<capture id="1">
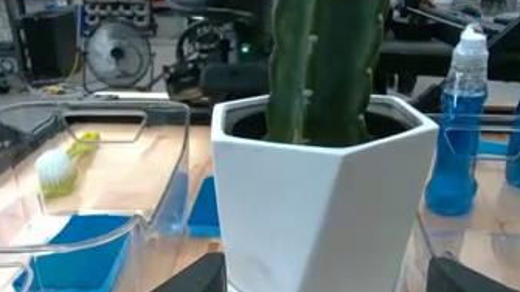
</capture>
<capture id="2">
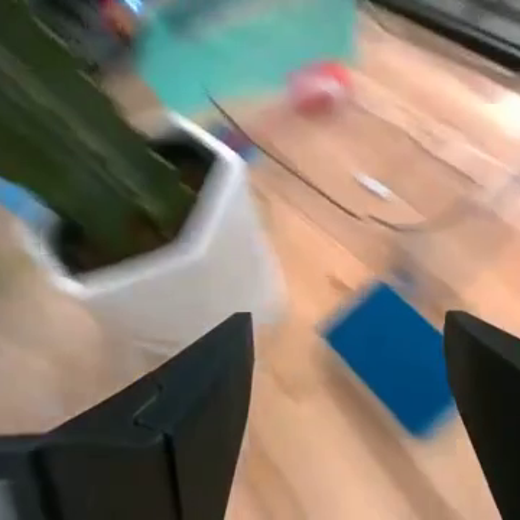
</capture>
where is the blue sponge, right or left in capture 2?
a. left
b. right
b
